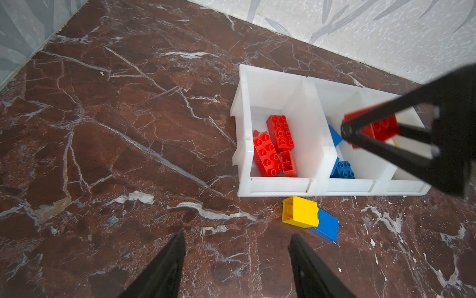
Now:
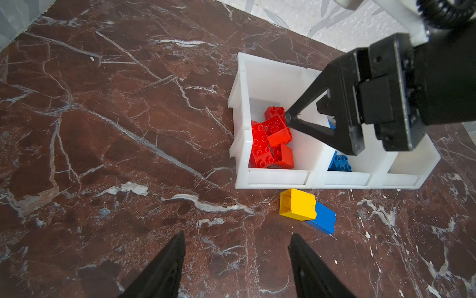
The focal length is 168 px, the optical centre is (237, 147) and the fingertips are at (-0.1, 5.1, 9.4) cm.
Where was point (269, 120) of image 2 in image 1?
[271, 128]
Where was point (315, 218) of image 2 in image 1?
[318, 226]
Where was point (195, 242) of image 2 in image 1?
[200, 249]
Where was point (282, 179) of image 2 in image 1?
[284, 186]
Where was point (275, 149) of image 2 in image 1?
[277, 157]
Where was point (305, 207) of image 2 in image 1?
[307, 214]
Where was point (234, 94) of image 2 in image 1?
[236, 103]
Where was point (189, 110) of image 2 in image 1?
[193, 120]
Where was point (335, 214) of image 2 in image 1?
[338, 221]
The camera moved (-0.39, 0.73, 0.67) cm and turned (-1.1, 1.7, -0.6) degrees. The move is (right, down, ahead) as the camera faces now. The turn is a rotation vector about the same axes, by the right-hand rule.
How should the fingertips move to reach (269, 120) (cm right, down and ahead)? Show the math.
In image 1: (271, 128)
Lens distortion: small
Corrected for the turn = (271, 128) rotated by (1.1, -1.7, 0.6) degrees = (266, 125)
Parallax in y = 125 − 120 = 5 px, too small to triangulate
Depth by eye ≈ 28.0 cm
Right of the camera ≈ 5.4 cm
Down from the camera ≈ -4.3 cm
From the fingertips = (right, down, depth) − fingertips = (5.4, -4.3, 28.0) − (-0.1, 5.1, 9.4) = (5.5, -9.4, 18.6) cm
Would closing now pinch that exact spot? no
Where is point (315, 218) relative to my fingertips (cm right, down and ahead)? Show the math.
In image 1: (318, 226)
Lens distortion: small
Corrected for the turn = (318, 226) rotated by (1.1, -1.7, 0.6) degrees = (310, 222)
Parallax in x = 310 − 315 = -5 px, too small to triangulate
Depth by eye ≈ 24.8 cm
Right of the camera ≈ 11.6 cm
Down from the camera ≈ 9.8 cm
From the fingertips = (right, down, depth) − fingertips = (11.6, 9.8, 24.8) − (-0.1, 5.1, 9.4) = (11.7, 4.7, 15.4) cm
Would closing now pinch that exact spot? no
